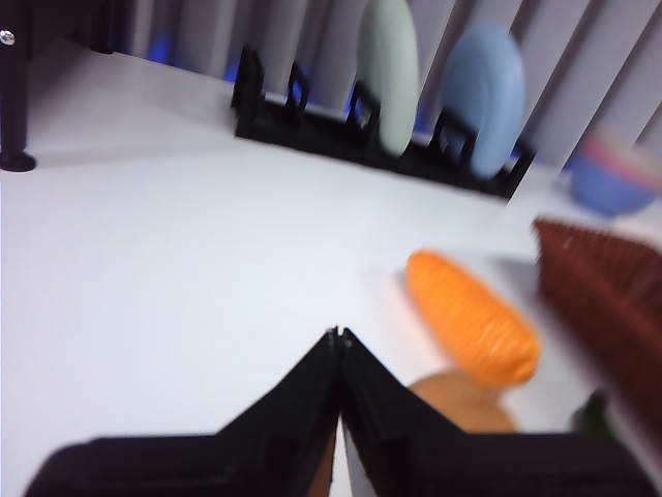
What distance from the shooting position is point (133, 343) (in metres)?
0.255

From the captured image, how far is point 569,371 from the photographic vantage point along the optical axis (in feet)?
1.230

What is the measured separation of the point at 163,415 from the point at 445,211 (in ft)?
1.392

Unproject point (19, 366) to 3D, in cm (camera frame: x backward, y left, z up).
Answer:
(-22.2, 15.1, -5.5)

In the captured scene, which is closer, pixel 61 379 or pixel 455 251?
pixel 61 379

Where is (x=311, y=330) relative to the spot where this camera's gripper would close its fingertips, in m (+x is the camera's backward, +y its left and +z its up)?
(-0.189, 0.019, -0.025)

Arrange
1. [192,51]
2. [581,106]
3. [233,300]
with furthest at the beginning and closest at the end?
1. [581,106]
2. [192,51]
3. [233,300]

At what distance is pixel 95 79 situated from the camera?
1.772ft

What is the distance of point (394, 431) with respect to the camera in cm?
7.8

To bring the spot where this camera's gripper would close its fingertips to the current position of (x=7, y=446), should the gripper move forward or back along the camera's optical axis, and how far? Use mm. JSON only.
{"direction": "forward", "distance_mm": 68}

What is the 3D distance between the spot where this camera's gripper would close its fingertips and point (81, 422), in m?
0.153

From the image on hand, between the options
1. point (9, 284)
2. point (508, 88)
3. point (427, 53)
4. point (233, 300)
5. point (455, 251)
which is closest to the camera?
point (9, 284)

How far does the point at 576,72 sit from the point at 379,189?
1.878 feet

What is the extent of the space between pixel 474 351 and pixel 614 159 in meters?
0.583

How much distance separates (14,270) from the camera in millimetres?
268

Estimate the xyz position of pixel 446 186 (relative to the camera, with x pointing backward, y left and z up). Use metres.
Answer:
(-0.645, -0.147, 0.086)

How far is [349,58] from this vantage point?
74.2 centimetres

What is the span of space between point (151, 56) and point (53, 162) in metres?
0.376

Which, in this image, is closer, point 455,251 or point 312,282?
point 312,282

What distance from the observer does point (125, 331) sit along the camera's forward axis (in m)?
0.259

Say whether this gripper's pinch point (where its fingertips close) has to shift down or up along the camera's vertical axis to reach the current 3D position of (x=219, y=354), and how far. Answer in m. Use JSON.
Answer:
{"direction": "down", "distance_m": 0.031}

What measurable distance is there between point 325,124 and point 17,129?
367 mm

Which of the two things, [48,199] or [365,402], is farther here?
[48,199]

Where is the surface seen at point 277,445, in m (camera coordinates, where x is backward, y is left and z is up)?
(-0.060, 0.008, -0.025)

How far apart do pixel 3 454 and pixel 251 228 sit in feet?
0.770

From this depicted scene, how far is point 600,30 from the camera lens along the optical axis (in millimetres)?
839

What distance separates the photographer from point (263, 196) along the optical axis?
0.446m
